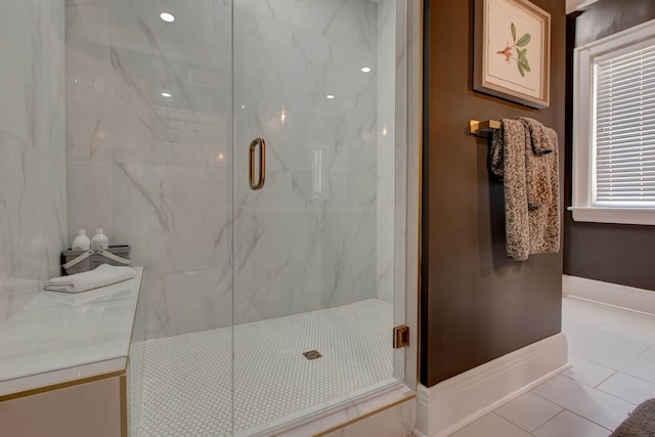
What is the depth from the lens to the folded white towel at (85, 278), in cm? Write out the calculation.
Opposite edges: (46, 290), (134, 268)
Physical size across the line of sight ~ 35.8 cm
Apparent size = sqrt((134 - 46)**2 + (290 - 268)**2) = 91 px
Focal length ~ 310 px
Depth = focal length * physical size / apparent size = 310 * 35.8 / 91 = 122.0 cm
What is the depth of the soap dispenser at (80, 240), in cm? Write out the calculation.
Opposite edges: (81, 229), (81, 250)
Physical size across the line of sight ~ 10.5 cm
Apparent size = 250 - 229 = 21 px
Depth = focal length * physical size / apparent size = 310 * 10.5 / 21 = 155.0 cm
